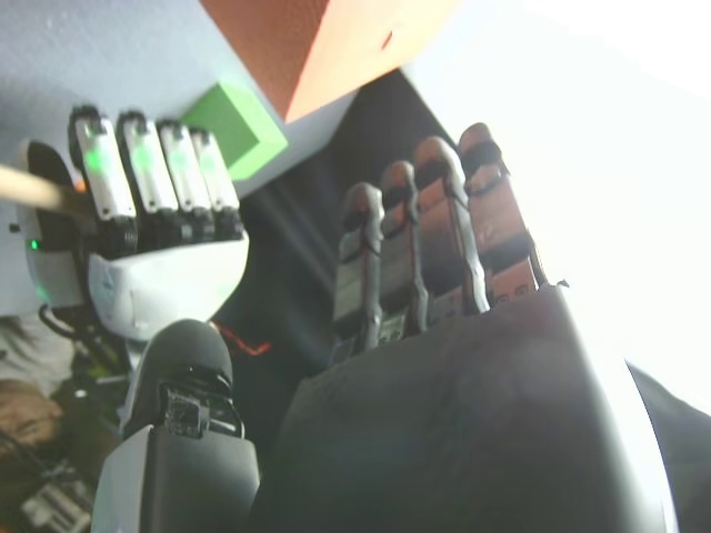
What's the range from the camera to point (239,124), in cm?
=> Depth: 34.2 cm.
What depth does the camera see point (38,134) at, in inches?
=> Around 9.4 in.
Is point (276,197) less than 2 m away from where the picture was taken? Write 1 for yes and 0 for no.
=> 1
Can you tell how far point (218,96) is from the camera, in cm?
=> The camera is 33.9 cm from point (218,96).
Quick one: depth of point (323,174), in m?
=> It's about 0.973 m away.
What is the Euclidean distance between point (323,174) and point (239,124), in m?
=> Roughly 0.647 m in a straight line.
